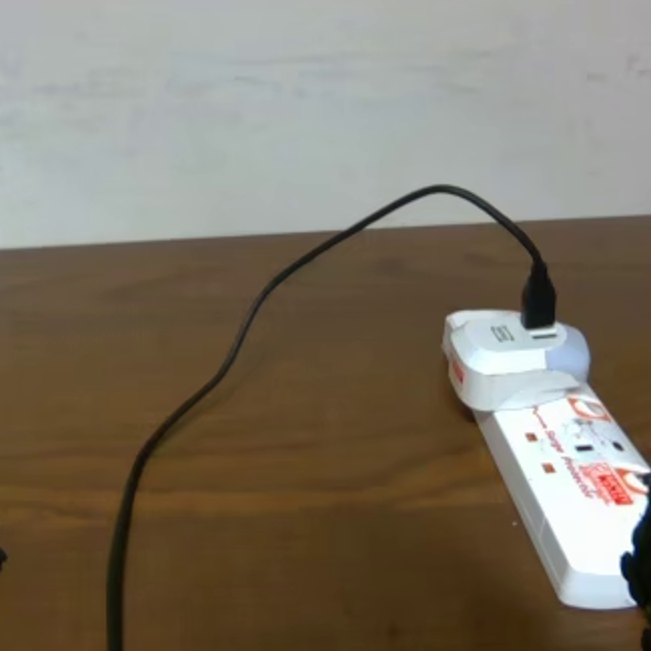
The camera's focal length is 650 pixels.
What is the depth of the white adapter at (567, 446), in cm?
34.1
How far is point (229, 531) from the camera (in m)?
0.314
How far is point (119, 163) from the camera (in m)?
0.586
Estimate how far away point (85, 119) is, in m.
0.566
